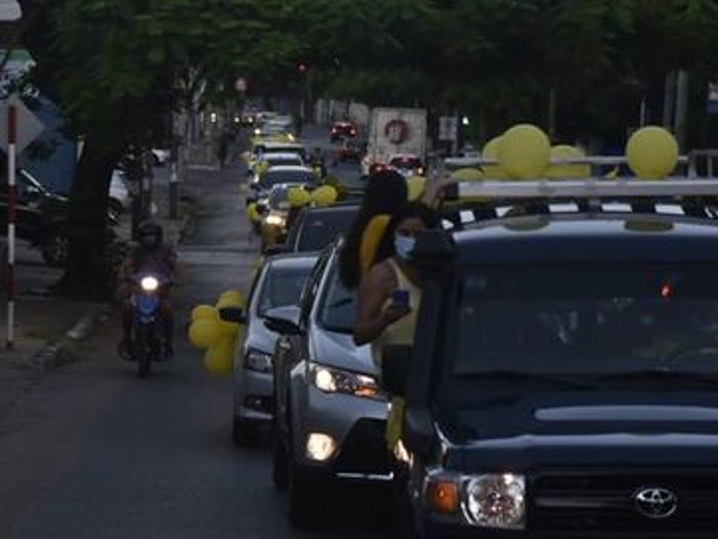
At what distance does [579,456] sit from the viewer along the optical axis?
27.8 ft

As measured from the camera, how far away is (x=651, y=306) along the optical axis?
965 centimetres

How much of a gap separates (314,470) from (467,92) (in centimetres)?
2568

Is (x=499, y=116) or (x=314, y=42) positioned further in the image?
(x=499, y=116)

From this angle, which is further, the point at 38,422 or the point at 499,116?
the point at 499,116

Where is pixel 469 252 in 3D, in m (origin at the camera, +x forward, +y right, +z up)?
(9.83, 0.45, 0.07)

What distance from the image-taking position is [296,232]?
2468 centimetres

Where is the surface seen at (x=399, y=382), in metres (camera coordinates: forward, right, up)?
(9.64, 0.16, -0.45)

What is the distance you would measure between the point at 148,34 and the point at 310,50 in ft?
7.03

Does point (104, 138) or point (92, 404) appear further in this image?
point (104, 138)

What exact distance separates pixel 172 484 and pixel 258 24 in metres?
14.9

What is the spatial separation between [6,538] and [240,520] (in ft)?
4.88

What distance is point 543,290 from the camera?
9.67m

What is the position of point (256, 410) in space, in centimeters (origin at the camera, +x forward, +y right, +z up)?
(1825, -78, -107)

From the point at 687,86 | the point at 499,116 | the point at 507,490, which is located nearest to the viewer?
the point at 507,490

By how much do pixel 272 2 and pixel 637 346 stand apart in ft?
72.3

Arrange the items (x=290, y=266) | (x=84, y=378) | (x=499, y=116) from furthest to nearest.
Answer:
(x=499, y=116) > (x=84, y=378) > (x=290, y=266)

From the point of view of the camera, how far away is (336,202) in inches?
1052

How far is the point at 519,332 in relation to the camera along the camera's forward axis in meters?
9.59

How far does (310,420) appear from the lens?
45.4 feet

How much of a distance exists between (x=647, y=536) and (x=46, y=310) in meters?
26.3

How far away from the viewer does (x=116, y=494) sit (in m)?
15.8

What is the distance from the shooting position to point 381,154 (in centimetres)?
5665
